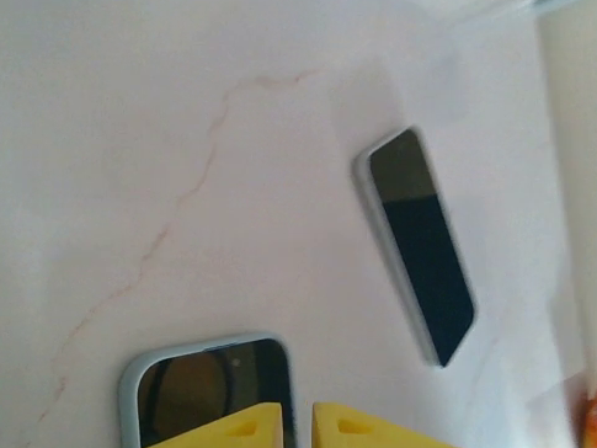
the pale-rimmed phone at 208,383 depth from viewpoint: 7.2 inches
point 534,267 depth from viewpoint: 18.3 inches
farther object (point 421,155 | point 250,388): point 421,155
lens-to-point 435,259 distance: 12.4 inches
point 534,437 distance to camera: 16.2 inches
